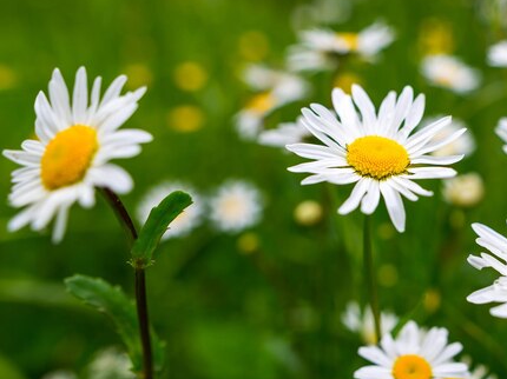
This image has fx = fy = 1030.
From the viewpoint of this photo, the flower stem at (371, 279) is 0.263 meters away.
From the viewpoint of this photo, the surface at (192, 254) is 0.444 meters away.
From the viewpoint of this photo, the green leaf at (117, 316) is 0.261 meters away.
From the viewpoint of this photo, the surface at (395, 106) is 0.272 meters away.
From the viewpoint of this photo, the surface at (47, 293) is 0.395 meters away.
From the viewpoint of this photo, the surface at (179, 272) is 0.443 meters away.
